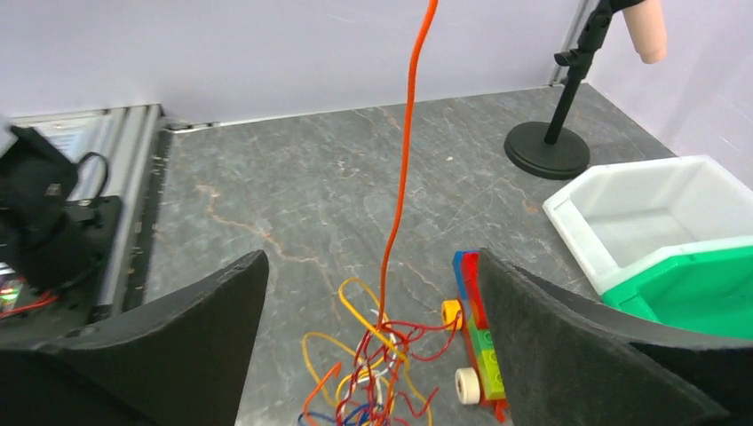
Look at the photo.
**Question:** If you cut the photo in half but wanted to keep the black round-based stand near x=558, y=160, which half would you throw away, right or left?
A: left
B: right
**Answer:** A

**Question:** If you cut the picture in two and binned the half with the white bin near x=641, y=212, which half, left or right, did you bin?
A: left
B: right
**Answer:** B

